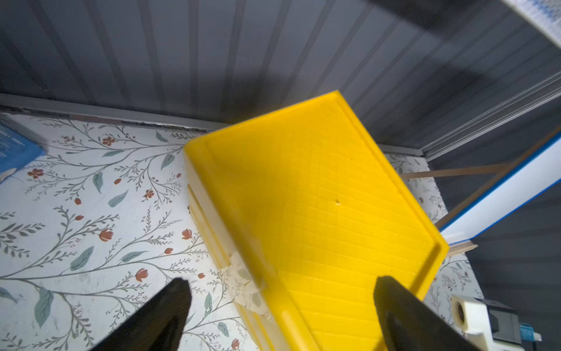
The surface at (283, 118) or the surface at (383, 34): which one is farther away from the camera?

the surface at (383, 34)

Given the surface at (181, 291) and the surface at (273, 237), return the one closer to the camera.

the surface at (181, 291)

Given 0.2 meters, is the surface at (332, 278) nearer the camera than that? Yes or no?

yes

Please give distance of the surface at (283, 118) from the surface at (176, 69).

0.246 meters

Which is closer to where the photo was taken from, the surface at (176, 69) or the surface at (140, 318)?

the surface at (140, 318)

